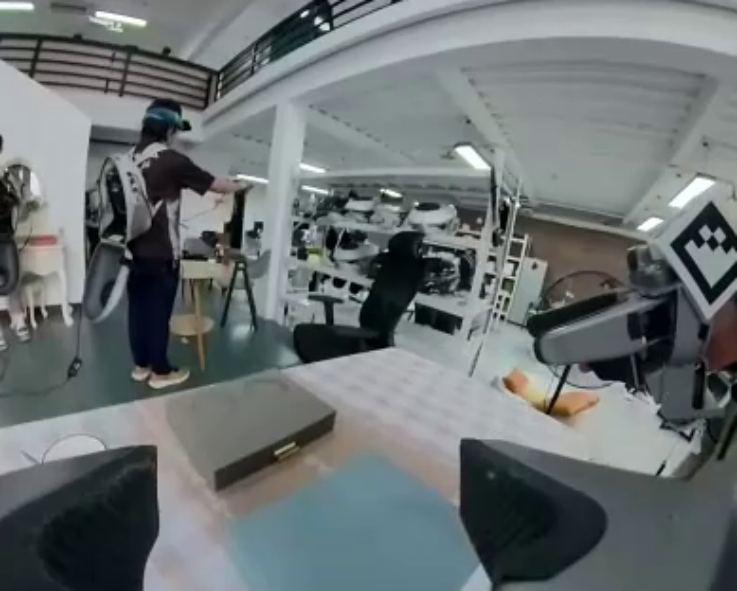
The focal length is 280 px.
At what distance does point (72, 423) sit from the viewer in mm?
292

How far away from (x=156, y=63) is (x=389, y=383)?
552.9cm

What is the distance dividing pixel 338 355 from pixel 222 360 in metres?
1.09

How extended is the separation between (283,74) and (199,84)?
2640mm

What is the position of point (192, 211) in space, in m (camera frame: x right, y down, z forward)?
(-3.464, -1.745, 4.897)

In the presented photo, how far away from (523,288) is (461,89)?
16.199 feet

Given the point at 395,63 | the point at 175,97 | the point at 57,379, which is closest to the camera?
the point at 57,379

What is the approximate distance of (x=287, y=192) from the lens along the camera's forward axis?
272.9 centimetres

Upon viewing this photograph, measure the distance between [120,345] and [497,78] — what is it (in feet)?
12.79

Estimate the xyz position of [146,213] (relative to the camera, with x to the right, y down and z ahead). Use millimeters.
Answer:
(-1065, -422, 1108)

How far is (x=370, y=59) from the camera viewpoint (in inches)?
73.10

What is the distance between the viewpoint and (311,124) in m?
3.30

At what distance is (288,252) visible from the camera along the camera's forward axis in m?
2.92

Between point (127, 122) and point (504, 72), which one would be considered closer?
point (504, 72)

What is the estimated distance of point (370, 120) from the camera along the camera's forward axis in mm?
3541

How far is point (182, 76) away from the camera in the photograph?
3.37 metres

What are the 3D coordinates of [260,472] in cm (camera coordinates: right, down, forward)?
(-15.0, 26.1, 35.2)

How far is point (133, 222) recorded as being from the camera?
1065mm

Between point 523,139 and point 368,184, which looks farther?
point 523,139

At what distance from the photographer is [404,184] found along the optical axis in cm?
242.6

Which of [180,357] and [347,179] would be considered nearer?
[180,357]

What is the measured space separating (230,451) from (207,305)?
3.26 metres

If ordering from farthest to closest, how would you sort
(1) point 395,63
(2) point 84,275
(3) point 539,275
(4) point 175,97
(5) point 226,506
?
(3) point 539,275 → (4) point 175,97 → (2) point 84,275 → (1) point 395,63 → (5) point 226,506
